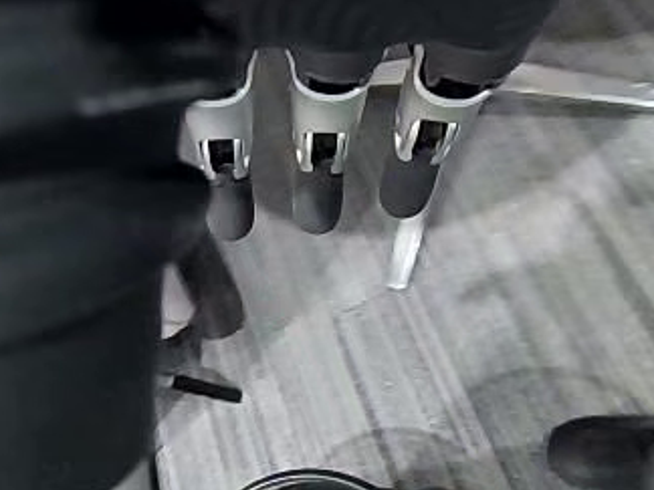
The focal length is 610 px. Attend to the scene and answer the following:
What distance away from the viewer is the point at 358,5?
6.6 cm

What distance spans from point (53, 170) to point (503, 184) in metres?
0.63

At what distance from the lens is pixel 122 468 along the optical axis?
0.07 meters

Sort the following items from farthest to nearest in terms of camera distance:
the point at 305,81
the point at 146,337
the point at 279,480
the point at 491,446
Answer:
the point at 491,446 > the point at 279,480 > the point at 305,81 > the point at 146,337

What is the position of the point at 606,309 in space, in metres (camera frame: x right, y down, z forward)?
(0.253, 0.060, 0.575)

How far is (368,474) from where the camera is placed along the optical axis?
627mm

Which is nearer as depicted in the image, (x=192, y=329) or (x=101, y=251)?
(x=101, y=251)

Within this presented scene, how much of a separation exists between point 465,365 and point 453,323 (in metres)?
0.04

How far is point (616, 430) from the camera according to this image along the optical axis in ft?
1.74

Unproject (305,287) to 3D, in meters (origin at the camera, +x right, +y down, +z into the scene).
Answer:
(-0.027, 0.052, 0.719)

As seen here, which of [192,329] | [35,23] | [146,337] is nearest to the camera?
[35,23]

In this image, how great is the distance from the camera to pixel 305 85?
0.13m

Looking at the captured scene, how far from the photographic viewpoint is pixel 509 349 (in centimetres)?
60.1

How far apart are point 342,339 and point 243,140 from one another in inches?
22.02

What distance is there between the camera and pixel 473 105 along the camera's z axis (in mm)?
136

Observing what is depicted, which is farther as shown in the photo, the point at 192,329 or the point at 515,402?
the point at 192,329

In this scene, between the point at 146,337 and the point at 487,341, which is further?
the point at 487,341

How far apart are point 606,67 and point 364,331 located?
36.1cm

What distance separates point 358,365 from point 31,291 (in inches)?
24.78

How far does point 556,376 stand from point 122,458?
0.57 meters

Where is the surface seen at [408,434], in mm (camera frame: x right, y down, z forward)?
(82, 194, 621)

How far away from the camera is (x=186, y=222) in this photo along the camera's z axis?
0.06 metres

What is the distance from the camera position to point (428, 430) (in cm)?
61.4
